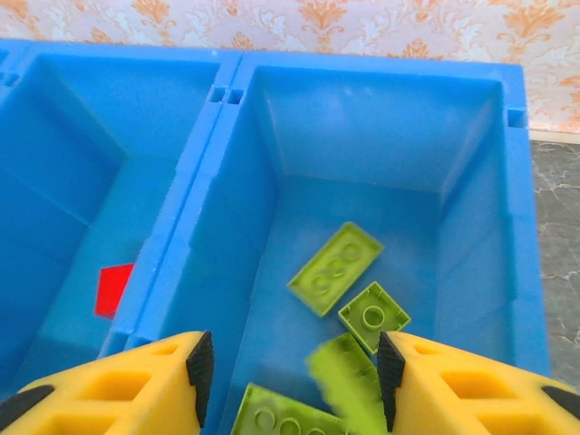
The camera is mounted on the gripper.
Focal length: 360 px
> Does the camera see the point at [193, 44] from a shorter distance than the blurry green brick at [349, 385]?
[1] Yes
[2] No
2
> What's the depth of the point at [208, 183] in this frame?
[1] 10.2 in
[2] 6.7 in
2
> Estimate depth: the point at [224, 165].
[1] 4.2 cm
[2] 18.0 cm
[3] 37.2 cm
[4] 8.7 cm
2
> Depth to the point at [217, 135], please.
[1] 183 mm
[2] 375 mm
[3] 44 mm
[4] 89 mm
1
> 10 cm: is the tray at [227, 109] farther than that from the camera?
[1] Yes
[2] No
1
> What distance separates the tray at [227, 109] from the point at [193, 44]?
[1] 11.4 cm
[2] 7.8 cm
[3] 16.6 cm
3
